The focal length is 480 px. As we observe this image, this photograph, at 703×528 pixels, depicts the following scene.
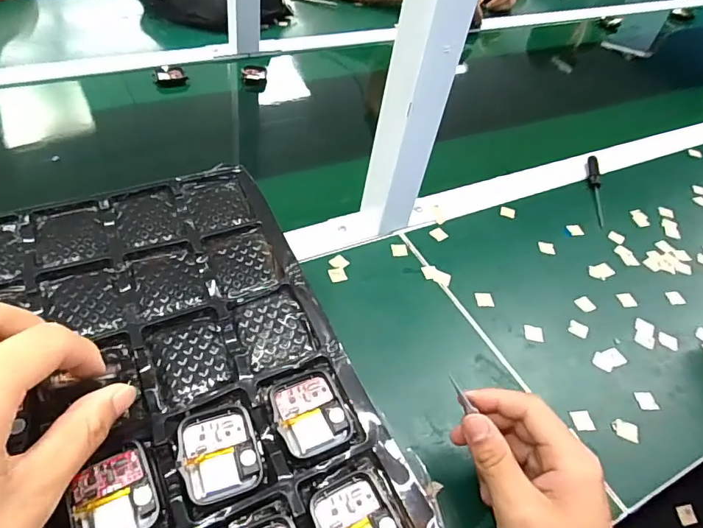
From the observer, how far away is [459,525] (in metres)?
0.342

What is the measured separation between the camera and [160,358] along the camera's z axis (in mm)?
267

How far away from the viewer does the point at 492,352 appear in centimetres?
43.2

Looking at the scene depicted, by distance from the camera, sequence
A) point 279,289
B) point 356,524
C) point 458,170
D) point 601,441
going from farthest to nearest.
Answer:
1. point 458,170
2. point 601,441
3. point 279,289
4. point 356,524

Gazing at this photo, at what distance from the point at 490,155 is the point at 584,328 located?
38.7 centimetres

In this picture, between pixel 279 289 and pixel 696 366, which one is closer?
pixel 279 289

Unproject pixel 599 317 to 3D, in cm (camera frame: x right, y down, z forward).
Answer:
(23.9, 5.0, 48.3)

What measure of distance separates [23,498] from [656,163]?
0.773 m

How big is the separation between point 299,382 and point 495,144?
0.616 meters

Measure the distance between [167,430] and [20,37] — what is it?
94.5 centimetres

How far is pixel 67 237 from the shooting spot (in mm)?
307

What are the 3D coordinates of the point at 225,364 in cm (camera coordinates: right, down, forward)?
(-7.3, 5.7, 27.1)

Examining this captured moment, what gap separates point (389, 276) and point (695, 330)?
0.302m

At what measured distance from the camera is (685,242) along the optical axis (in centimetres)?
57.9

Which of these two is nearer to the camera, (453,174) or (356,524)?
(356,524)

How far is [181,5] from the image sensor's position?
77.8cm

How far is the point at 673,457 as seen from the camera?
39.3 centimetres

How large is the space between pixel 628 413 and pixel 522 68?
1.808 metres

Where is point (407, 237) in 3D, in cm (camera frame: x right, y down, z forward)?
(5.9, -2.9, 51.4)

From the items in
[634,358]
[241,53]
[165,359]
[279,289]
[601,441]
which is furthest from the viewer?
[241,53]

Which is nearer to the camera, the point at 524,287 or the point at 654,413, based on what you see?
the point at 654,413

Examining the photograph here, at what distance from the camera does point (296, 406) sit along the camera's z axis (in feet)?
0.848

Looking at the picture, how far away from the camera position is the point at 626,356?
455mm
